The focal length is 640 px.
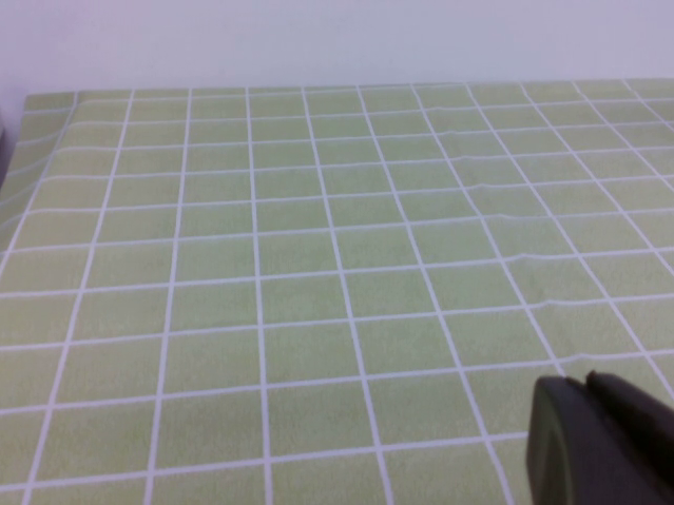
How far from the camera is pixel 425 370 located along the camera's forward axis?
1.189 feet

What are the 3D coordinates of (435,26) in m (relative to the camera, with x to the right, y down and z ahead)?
(0.094, -0.217, 0.621)

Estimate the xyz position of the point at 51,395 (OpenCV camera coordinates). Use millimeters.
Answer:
(-152, 77, 340)

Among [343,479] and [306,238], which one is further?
[306,238]

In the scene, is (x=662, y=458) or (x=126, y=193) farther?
(x=126, y=193)

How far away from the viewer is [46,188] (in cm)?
49.0

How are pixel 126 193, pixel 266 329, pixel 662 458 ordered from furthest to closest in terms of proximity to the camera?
pixel 126 193
pixel 266 329
pixel 662 458

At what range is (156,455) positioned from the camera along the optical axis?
31.5 cm

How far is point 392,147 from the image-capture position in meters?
0.559

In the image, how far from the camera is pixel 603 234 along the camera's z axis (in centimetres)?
47.2

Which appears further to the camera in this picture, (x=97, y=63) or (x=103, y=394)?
(x=97, y=63)

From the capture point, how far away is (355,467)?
31.3 centimetres

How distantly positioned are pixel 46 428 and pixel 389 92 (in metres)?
0.452

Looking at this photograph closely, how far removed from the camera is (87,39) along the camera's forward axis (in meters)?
0.592

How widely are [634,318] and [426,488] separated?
18.7cm

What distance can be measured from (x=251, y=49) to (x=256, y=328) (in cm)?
33.5

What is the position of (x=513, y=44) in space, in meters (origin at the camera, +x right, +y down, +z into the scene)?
(0.174, -0.206, 0.642)

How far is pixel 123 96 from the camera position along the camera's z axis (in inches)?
24.10

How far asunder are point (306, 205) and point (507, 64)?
0.301m

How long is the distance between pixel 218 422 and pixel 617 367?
0.226 m

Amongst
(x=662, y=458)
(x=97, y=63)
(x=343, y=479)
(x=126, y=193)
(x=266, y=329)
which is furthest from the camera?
(x=97, y=63)

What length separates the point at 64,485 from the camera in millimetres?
301

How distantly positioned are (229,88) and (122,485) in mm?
430
